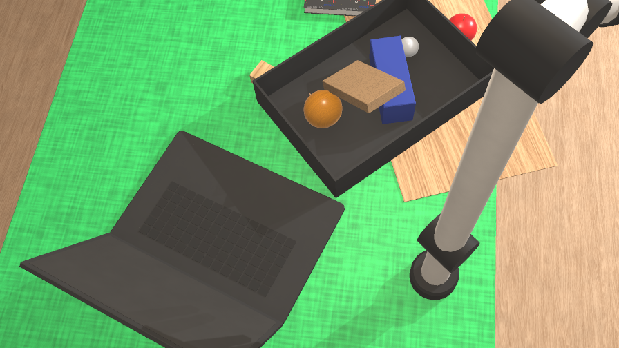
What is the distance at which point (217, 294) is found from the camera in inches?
43.17

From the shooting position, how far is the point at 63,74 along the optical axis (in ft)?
4.39

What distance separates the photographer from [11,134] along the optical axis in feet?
6.91

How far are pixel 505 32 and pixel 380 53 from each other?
73.8 centimetres

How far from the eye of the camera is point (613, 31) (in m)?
2.16

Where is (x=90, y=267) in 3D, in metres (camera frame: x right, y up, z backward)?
(-0.345, -0.147, -1.024)

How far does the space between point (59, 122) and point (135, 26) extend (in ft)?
0.87

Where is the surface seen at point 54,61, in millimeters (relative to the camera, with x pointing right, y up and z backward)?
(-870, 386, -2221)

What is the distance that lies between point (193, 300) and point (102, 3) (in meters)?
0.73

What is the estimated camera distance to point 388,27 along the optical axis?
4.403ft

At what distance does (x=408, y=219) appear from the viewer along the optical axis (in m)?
1.17

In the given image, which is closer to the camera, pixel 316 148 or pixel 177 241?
pixel 177 241

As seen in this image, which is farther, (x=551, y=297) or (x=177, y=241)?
(x=551, y=297)

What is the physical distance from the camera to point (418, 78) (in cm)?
128.6

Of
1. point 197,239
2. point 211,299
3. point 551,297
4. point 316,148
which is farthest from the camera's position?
point 551,297

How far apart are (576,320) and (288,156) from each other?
1.02 metres

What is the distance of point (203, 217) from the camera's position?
1174 mm

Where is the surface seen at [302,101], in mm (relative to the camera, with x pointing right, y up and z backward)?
(-14, 143, -1277)

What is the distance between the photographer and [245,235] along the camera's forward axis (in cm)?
115.5

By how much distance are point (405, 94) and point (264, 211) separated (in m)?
0.34

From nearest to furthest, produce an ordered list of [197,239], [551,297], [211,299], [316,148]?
[211,299], [197,239], [316,148], [551,297]

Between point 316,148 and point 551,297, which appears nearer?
point 316,148

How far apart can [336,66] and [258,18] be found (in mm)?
210
